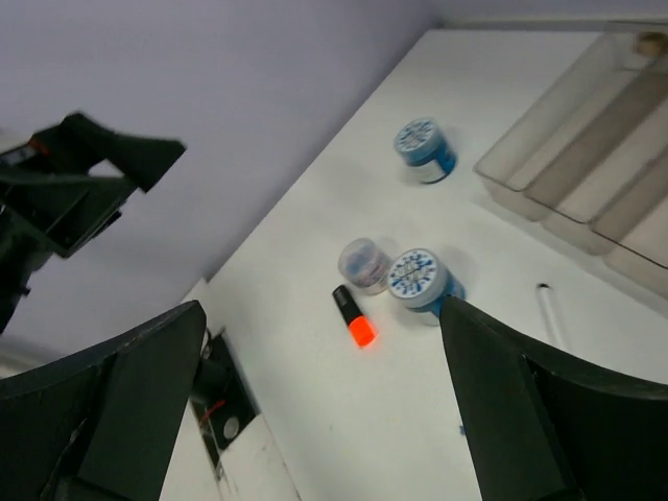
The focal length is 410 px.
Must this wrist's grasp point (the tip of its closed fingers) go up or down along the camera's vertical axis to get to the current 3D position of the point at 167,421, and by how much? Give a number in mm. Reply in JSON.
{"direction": "down", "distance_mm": 28}

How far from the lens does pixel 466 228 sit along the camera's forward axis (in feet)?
1.700

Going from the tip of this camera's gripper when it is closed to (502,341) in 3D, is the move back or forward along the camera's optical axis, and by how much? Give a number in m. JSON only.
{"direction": "back", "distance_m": 0.052}

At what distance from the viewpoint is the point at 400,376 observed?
0.465 meters

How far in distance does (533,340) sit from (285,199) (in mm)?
763

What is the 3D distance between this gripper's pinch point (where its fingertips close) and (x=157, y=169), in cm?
32.4

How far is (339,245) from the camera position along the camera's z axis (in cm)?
65.3

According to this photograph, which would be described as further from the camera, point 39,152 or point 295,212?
point 295,212

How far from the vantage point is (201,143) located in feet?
2.482

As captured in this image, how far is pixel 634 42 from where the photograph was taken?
0.463m

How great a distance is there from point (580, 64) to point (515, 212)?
19.3 centimetres

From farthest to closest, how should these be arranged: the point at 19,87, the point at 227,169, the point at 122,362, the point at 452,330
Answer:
1. the point at 227,169
2. the point at 19,87
3. the point at 452,330
4. the point at 122,362

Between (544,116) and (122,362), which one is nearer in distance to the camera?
(122,362)

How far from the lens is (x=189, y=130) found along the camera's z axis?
2.421 feet

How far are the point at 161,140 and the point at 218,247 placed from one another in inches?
18.83

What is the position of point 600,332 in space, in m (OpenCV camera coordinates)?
(0.236, 0.070, 0.364)

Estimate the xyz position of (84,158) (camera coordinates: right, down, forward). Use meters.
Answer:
(-0.243, -0.092, 0.394)

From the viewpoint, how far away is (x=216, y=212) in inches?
32.49

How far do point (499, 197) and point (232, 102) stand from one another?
0.511 meters

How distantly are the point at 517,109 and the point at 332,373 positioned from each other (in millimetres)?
440

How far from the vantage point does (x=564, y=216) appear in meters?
0.383

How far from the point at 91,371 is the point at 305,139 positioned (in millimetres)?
798

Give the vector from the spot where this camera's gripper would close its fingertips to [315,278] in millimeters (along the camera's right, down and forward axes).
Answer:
(-27, 19, 499)

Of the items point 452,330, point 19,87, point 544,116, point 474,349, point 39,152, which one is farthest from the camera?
point 19,87

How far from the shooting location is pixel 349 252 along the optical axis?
1.825ft

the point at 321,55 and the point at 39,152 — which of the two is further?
the point at 321,55

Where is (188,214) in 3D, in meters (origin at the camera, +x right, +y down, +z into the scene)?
(-0.287, -0.076, 0.801)
